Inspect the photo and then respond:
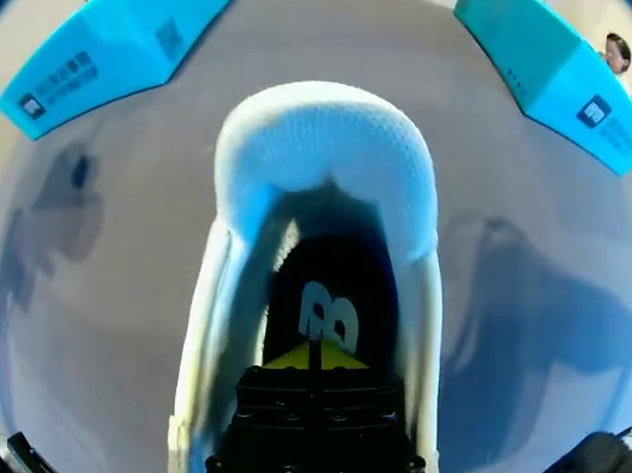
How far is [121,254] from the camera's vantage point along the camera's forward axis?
0.150 metres

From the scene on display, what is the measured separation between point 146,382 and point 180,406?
12.2cm

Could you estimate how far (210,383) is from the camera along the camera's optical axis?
0.202 ft

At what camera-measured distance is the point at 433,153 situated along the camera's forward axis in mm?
174

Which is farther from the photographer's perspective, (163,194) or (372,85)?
(372,85)

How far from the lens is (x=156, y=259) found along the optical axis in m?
0.149

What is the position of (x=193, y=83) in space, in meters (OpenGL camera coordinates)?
(-0.123, 0.157, -0.199)

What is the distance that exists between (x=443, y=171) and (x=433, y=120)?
0.054 m

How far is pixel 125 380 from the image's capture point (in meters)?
0.123

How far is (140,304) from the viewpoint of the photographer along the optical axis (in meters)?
0.140

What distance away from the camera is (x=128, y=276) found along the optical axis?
0.476ft

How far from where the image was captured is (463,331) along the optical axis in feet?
0.450

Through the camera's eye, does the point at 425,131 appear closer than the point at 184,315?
No

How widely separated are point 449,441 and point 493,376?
5.7 cm

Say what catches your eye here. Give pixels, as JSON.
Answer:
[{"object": "insole", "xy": [330, 302]}]

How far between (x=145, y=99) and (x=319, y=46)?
0.638 feet

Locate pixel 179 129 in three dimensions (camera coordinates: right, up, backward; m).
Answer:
(-0.117, 0.093, -0.180)

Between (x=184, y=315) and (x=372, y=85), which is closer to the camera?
(x=184, y=315)
